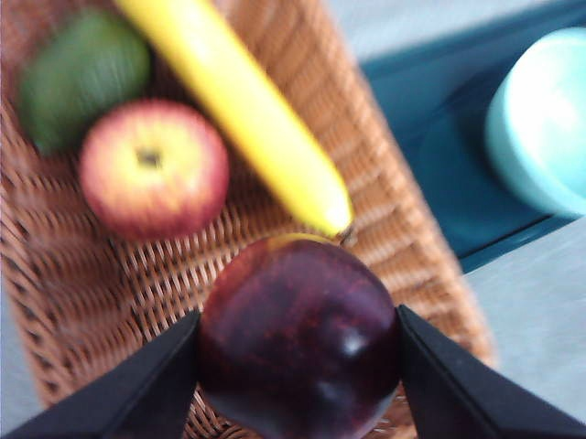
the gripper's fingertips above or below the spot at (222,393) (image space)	above
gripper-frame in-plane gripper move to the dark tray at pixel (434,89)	0.10 m right; 0.05 m up
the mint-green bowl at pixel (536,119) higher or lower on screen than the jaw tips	higher
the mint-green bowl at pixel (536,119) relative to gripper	0.17 m right; 0.03 m up; 0.21 m forward
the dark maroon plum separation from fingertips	0.03 m
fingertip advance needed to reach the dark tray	0.21 m
